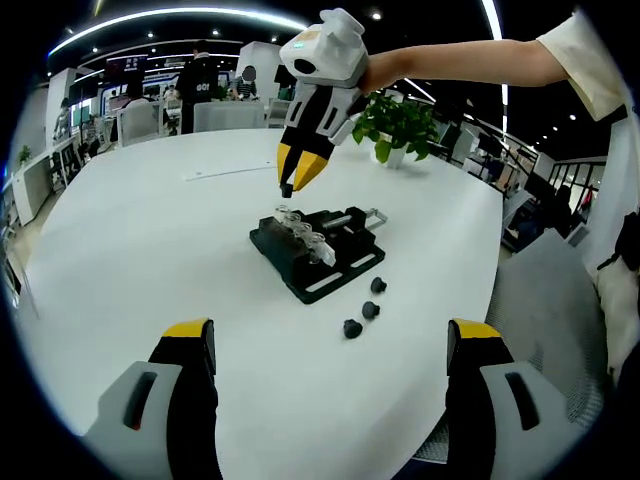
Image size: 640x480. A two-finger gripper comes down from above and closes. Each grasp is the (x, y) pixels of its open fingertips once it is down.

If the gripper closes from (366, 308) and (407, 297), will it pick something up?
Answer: No

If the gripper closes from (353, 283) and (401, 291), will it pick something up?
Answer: Yes

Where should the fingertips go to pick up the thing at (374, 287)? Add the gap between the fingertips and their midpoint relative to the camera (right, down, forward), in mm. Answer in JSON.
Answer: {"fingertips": [[377, 274], [377, 302]], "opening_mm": 48, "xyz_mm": [60, 68, 248]}

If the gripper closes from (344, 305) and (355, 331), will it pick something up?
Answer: No

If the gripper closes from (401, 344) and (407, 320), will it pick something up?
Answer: No

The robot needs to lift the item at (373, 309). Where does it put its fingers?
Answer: [[355, 298], [382, 327]]

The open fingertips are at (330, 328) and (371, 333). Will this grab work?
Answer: Yes

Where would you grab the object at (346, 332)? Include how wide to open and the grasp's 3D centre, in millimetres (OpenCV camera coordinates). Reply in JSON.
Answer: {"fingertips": [[350, 307], [351, 355]], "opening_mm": 56, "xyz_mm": [23, 97, 192]}

